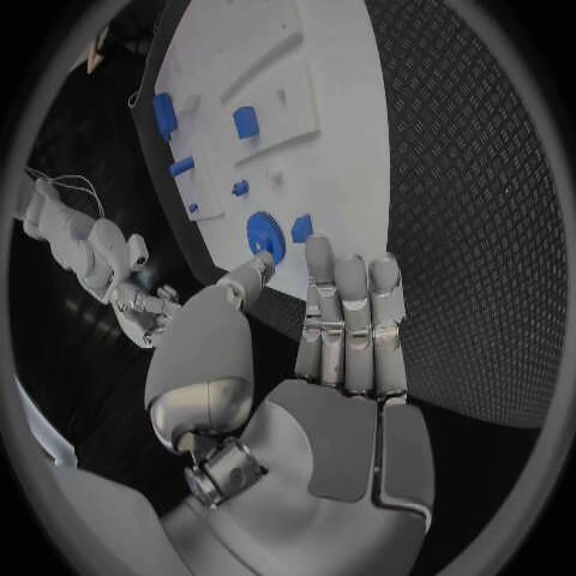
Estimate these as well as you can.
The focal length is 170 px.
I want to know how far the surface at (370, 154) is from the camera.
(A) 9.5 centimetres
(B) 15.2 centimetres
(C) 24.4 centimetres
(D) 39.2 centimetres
(A) 9.5 centimetres
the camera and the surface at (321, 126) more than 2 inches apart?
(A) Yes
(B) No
(A) Yes
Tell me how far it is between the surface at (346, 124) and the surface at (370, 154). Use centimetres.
2.5 centimetres.
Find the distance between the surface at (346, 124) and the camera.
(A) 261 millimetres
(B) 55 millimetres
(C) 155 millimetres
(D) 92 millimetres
(D) 92 millimetres
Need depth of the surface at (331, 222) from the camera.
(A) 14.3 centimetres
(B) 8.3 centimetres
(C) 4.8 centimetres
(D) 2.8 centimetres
(A) 14.3 centimetres
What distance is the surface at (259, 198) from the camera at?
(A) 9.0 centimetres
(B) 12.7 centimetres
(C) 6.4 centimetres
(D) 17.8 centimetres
(D) 17.8 centimetres
